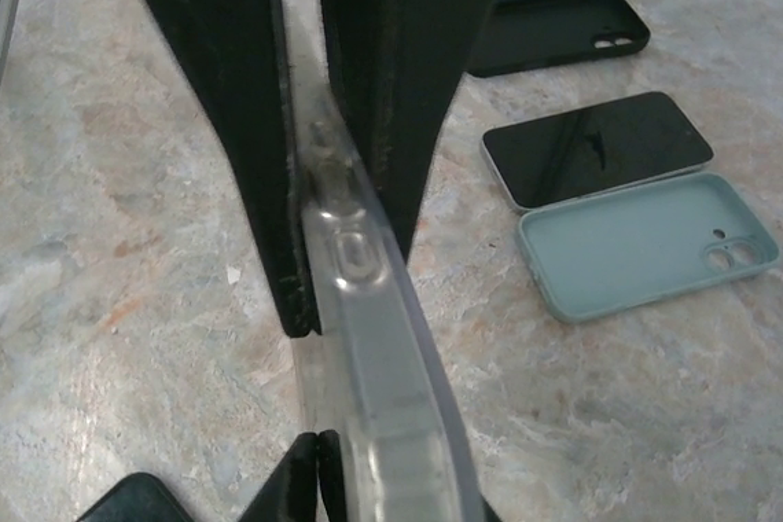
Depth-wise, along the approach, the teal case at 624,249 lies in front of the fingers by 23 cm.
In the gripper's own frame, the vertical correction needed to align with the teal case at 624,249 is 6 cm down.
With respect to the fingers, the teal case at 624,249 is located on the right.
